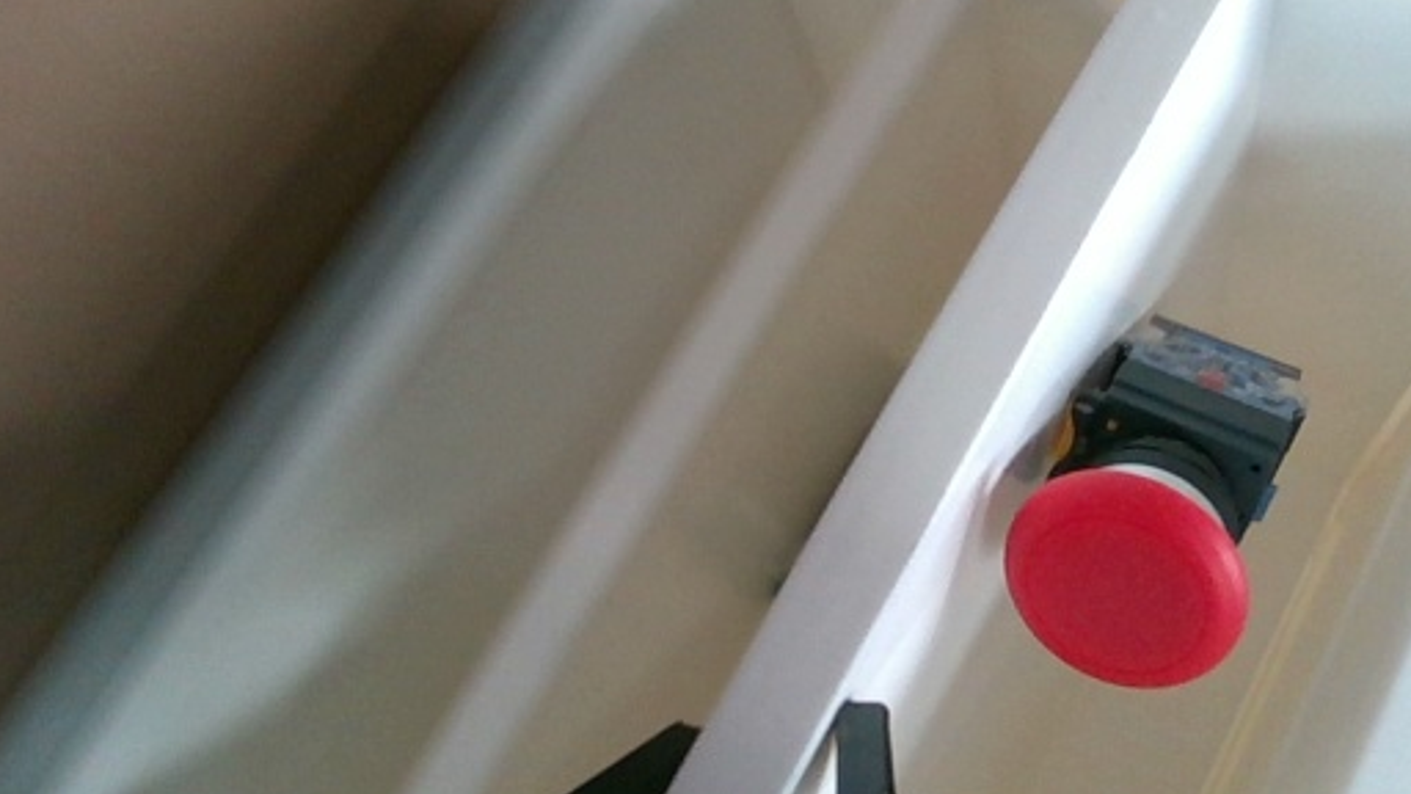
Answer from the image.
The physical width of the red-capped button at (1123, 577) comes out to 4 centimetres.
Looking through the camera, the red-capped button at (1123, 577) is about 18 centimetres away.
